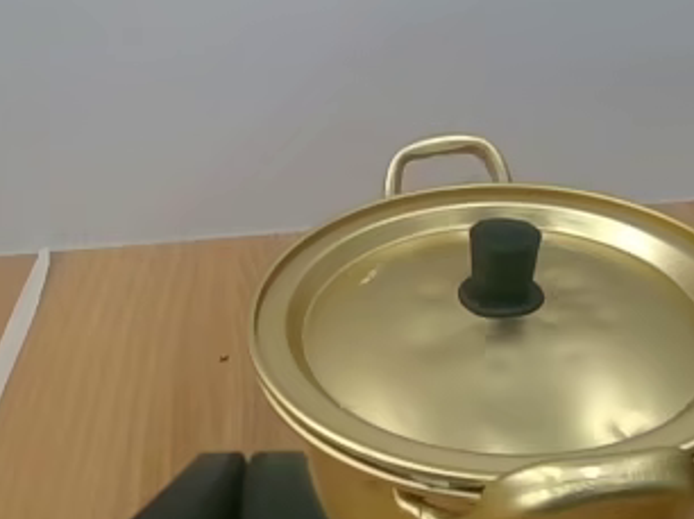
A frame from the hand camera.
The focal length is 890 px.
pixel (x=327, y=232) distance from viewpoint:
348 mm
extra depth of pixel (x=30, y=66) over pixel (x=624, y=418):
206 mm
depth reading for pixel (x=311, y=420):
255 mm
pixel (x=320, y=366) vs pixel (x=207, y=384) closest:
Pixel (x=320, y=366)
